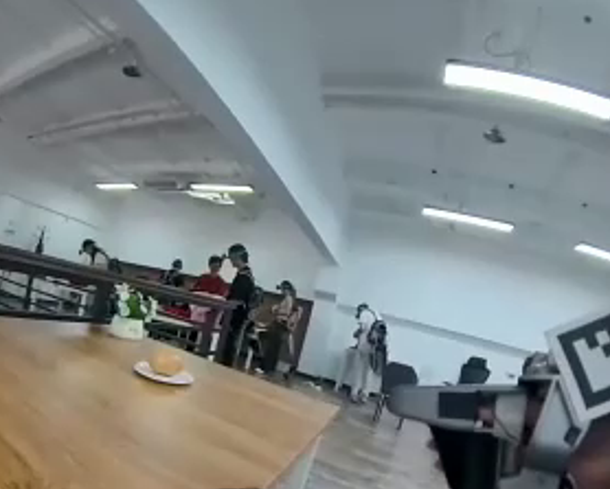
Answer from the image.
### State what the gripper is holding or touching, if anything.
The gripper doesn't appear to be holding or touching anything.

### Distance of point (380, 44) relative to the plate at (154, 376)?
340 cm

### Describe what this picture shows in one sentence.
A tilted view of a large white room shows a wooden table with a bread roll on a plate and a potted plant, several people in the background, and part of a gripper at the right edge.

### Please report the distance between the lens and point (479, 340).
511 cm

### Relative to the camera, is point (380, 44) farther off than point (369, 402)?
no

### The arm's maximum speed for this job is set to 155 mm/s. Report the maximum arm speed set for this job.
155 mm/s

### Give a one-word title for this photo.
Workspace

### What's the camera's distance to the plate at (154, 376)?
68 cm

